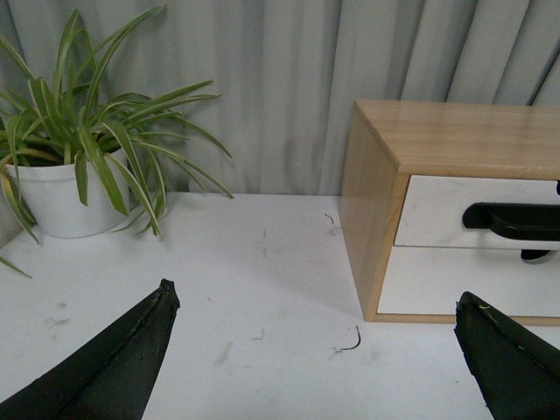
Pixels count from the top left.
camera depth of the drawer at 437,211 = 13.4 inches
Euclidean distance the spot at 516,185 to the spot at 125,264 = 19.4 inches
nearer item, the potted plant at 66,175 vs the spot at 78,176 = the spot at 78,176
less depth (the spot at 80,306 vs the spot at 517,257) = the spot at 517,257
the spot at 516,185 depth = 12.7 inches
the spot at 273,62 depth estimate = 22.2 inches
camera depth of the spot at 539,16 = 19.8 inches
